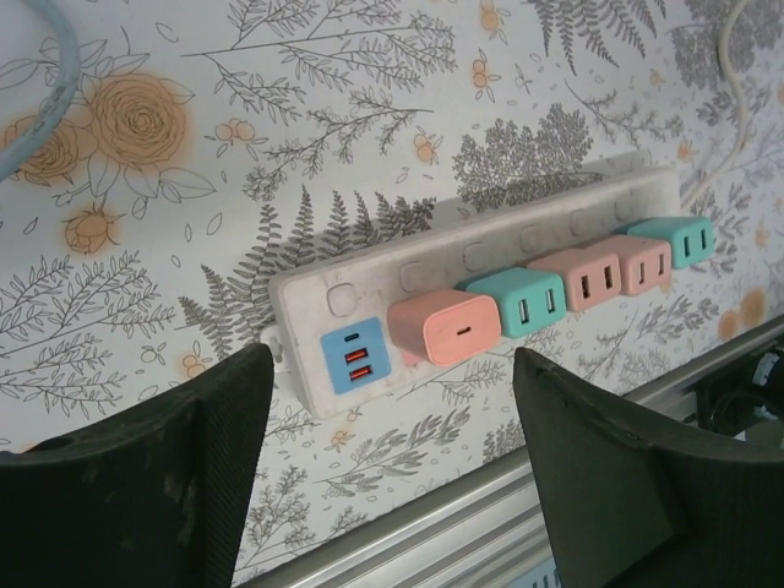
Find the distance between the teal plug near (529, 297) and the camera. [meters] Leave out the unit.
0.240

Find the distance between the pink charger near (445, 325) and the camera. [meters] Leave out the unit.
0.226

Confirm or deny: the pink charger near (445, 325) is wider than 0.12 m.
No.

